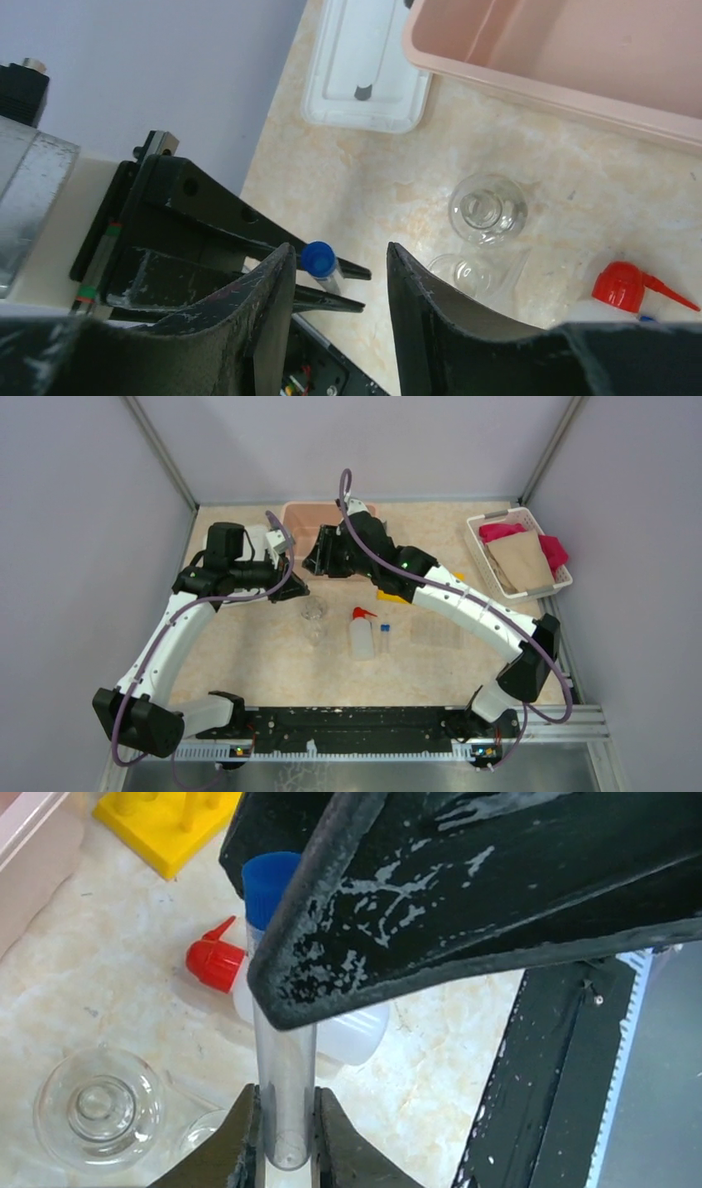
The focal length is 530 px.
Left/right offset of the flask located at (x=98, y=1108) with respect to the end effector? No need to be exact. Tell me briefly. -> Probably 125 mm left.
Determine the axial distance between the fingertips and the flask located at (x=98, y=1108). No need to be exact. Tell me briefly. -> 101 mm ahead.
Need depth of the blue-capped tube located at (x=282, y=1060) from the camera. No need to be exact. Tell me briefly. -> Roughly 109 mm from the viewpoint.
